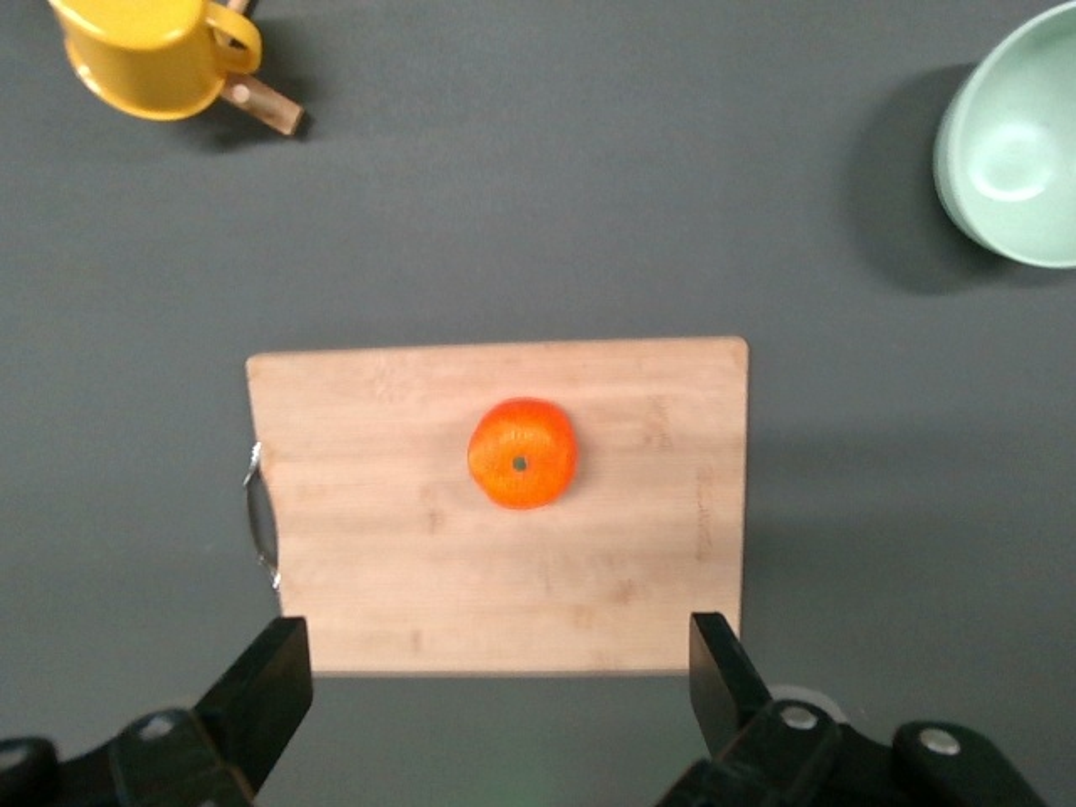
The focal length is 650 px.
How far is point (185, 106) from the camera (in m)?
0.36
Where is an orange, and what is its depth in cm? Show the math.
Pixel: (522, 453)
Edges: (522, 399), (522, 508)
Size in pixels = 508 - 399 = 109 px
Actual size ≈ 6.7 cm
Depth = focal length × actual size / size in pixels = 650 × 6.7 / 109 = 40.0 cm
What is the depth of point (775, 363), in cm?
42.9
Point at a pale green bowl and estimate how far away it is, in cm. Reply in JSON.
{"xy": [1006, 135], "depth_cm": 38.4}
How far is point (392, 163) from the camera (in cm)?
41.4
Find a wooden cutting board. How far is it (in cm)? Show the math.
Pixel: (409, 572)
Edges: (276, 517), (741, 503)
Size in pixels = √((741 - 276)² + (517 - 503)²) = 465 px
Actual size ≈ 32.5 cm
Depth = focal length × actual size / size in pixels = 650 × 32.5 / 465 = 45.4 cm
